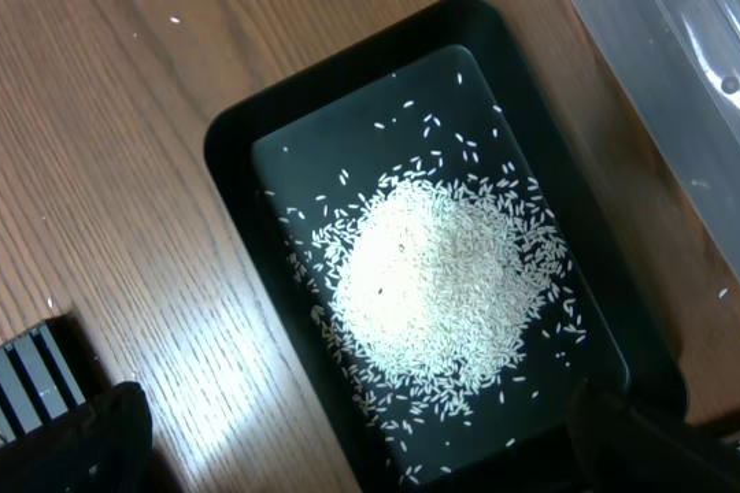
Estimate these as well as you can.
Q: wrist camera vertical offset from the gripper's centerline to the black tray at x=295, y=134
A: up by 0.011 meters
Q: With 0.1 meters more along my pointing direction, would I still be short of the black tray at x=295, y=134? (Y/N)
A: Y
Q: Measure the sideways offset of the black tray at x=295, y=134 from the jaws.
A: left by 0.039 meters
